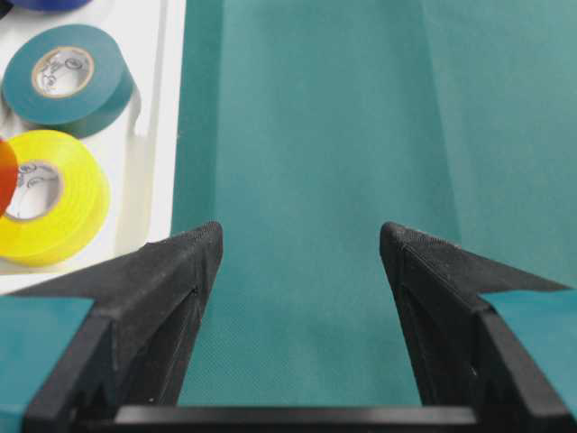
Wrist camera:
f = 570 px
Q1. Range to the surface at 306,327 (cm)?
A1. 28.6

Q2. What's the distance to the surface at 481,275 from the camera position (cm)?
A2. 11.0

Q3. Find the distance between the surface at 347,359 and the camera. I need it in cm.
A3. 27.8

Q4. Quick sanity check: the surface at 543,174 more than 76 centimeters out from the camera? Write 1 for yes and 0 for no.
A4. 0

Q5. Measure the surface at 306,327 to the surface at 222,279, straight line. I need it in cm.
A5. 5.1

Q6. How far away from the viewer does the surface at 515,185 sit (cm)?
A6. 30.9

